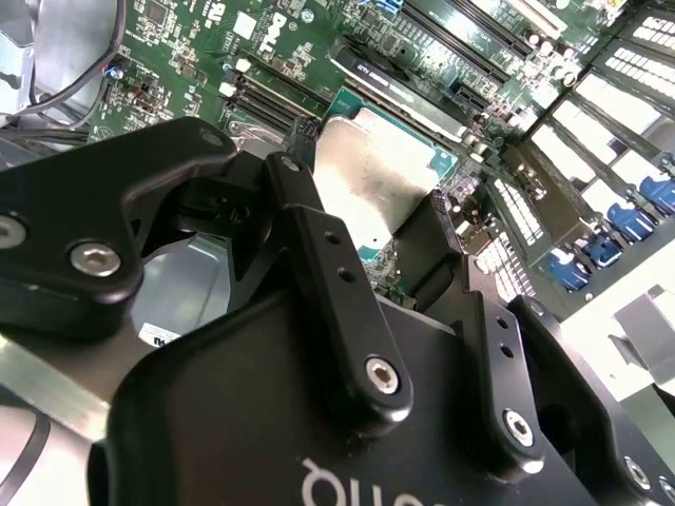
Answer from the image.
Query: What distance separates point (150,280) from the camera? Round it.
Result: Looking through the camera, point (150,280) is about 33 centimetres away.
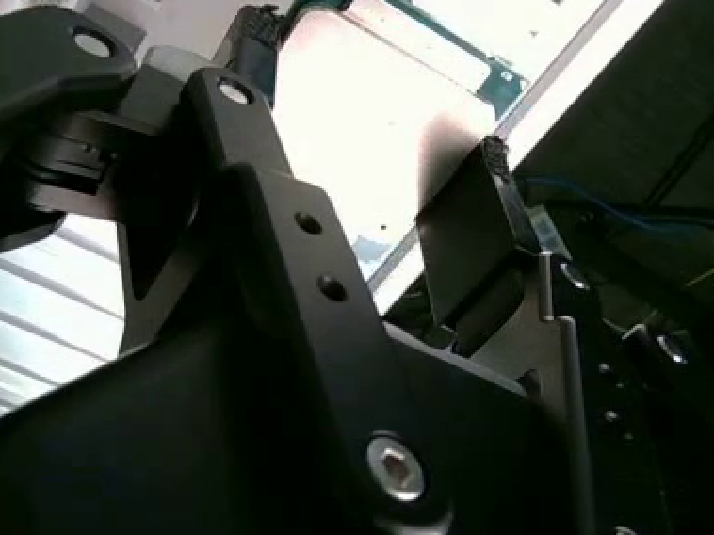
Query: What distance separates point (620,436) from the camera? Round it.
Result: Looking through the camera, point (620,436) is about 9 centimetres away.
